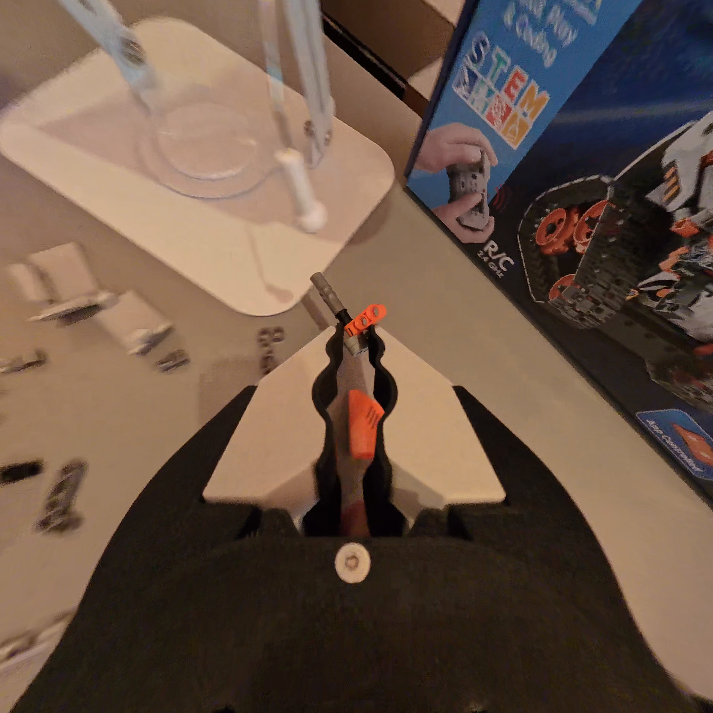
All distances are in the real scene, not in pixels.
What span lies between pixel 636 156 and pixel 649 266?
49 mm

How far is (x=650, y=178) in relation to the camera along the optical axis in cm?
12.3

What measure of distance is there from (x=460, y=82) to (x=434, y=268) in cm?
9.8

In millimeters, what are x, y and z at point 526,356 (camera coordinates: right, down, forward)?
(116, 0, 204)

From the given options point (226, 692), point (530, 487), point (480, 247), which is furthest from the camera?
point (480, 247)

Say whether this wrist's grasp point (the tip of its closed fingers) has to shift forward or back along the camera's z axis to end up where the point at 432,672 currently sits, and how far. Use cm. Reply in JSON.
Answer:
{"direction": "back", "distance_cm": 11.4}

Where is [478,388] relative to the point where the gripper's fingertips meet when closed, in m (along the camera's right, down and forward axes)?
(0.079, 0.036, 0.042)

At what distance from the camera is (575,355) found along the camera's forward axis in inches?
7.86

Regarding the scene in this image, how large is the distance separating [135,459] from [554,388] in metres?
0.255

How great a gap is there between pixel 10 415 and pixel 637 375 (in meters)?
0.345

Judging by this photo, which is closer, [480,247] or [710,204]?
[710,204]

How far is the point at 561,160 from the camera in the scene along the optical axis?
141 millimetres

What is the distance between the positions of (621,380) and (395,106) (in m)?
0.264

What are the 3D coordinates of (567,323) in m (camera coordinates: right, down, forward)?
(0.134, -0.021, 0.190)

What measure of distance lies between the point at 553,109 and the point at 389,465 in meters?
0.169

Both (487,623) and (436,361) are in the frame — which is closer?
(487,623)

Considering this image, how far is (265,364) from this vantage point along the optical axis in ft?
0.569

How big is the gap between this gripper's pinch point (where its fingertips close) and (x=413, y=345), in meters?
0.057

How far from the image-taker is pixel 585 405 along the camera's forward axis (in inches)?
7.89

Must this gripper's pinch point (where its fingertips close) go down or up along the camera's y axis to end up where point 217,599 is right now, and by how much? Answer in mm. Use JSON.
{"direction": "down", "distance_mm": 52}

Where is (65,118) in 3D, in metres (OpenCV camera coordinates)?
(-0.194, -0.159, 0.199)

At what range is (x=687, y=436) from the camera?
0.174m

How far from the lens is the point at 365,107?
24.1 centimetres

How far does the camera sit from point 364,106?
24.1 cm

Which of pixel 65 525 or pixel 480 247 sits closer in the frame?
pixel 65 525

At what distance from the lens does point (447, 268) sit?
21.4cm

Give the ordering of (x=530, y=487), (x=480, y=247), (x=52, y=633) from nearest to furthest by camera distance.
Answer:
(x=530, y=487) → (x=52, y=633) → (x=480, y=247)
